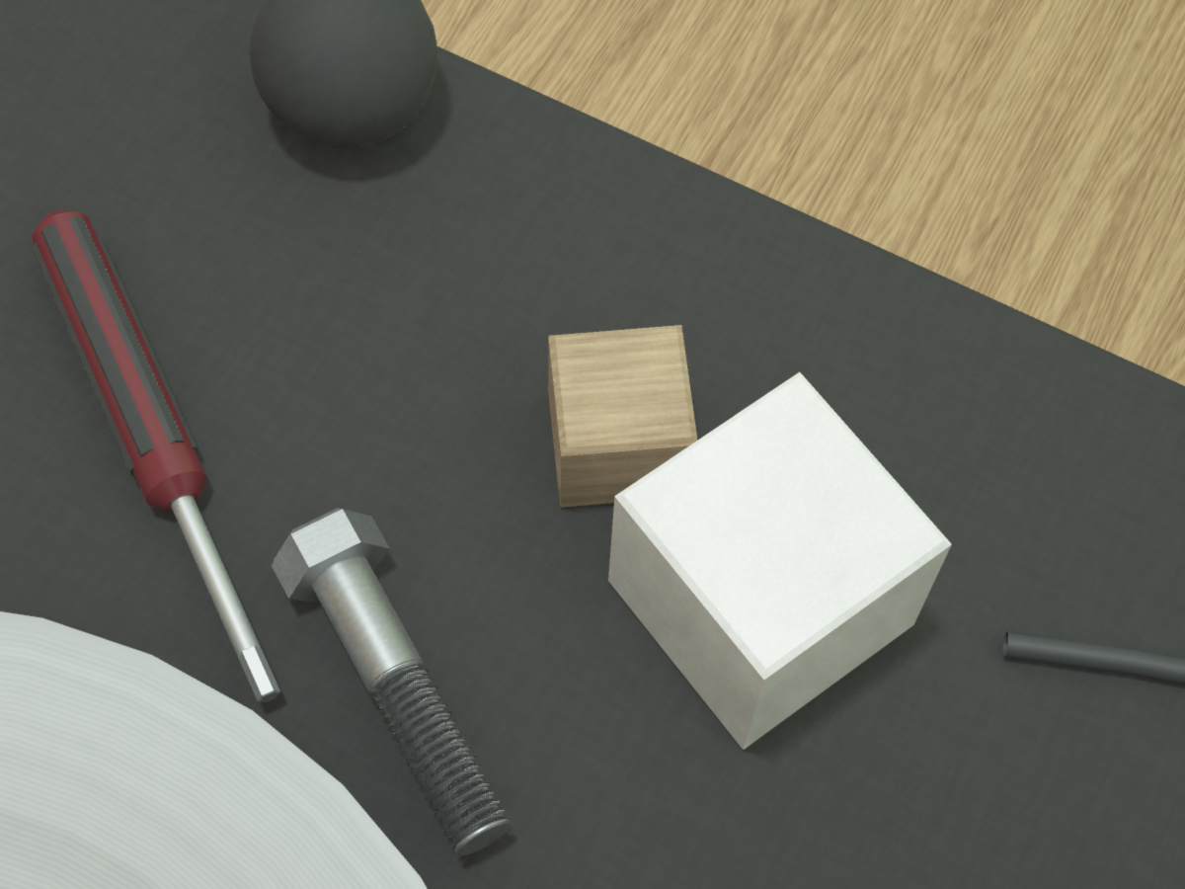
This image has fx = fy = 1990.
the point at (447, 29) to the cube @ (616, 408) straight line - 104.4 cm.
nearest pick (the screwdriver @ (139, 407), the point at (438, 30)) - The screwdriver @ (139, 407).
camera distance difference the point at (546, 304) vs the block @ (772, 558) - 7.1 cm.
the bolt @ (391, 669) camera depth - 36.9 cm.
